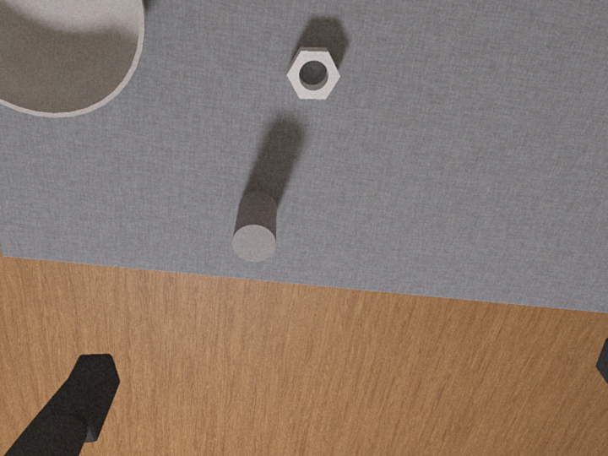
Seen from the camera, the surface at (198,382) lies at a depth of 162 cm.
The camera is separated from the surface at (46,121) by 36 cm.
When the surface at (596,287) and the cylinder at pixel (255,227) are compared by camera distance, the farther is the surface at (596,287).
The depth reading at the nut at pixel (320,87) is 35 cm.
